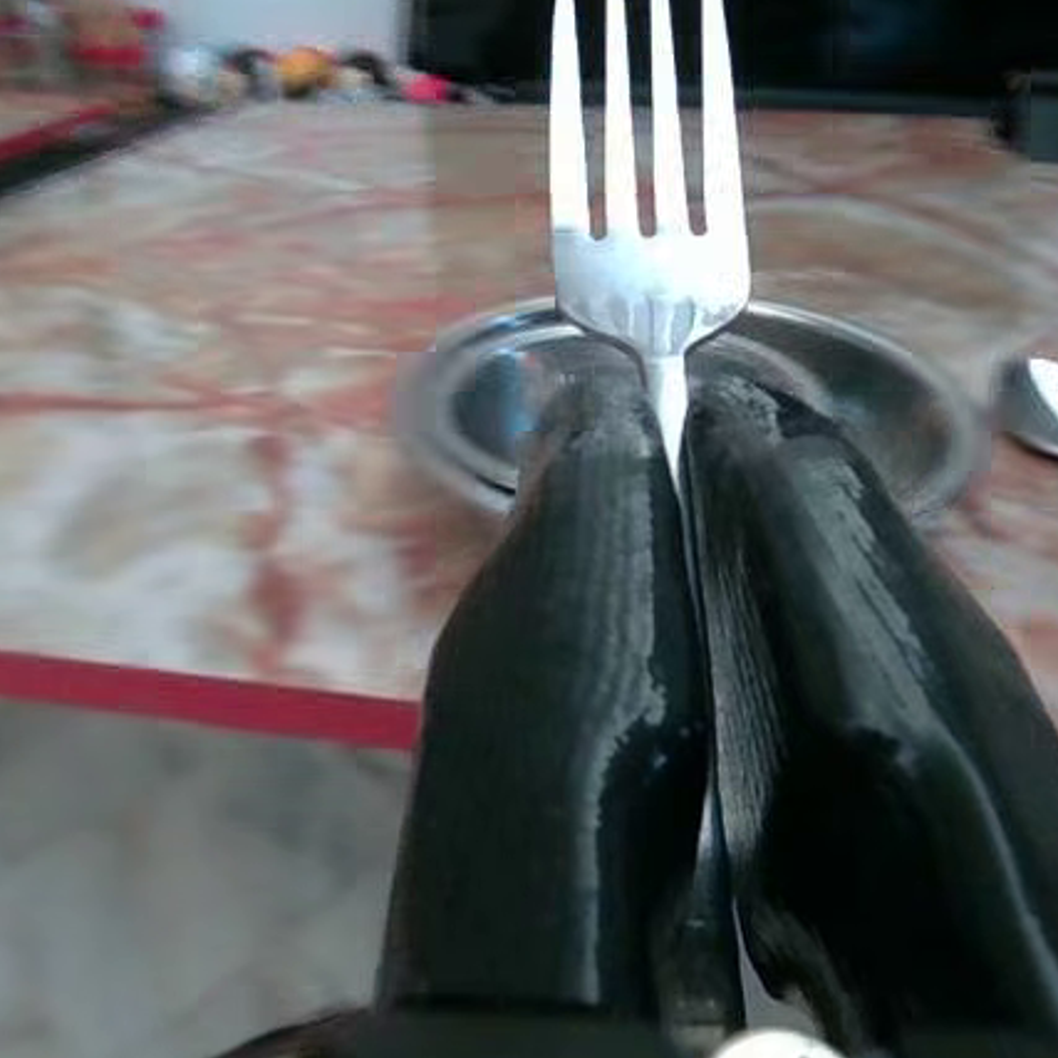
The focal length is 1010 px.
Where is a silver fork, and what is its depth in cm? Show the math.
Position in the image: (655, 296)
Edges: (553, 238), (743, 220)
Span in pixels = sqrt((743 - 553)^2 + (238 - 220)^2) = 191 px
Actual span ≈ 2.3 cm
Depth = focal length * actual span / span in pixels = 1010 * 2.3 / 191 = 12.2 cm
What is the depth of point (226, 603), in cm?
28.1
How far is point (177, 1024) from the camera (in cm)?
90.6
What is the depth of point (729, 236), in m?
0.117
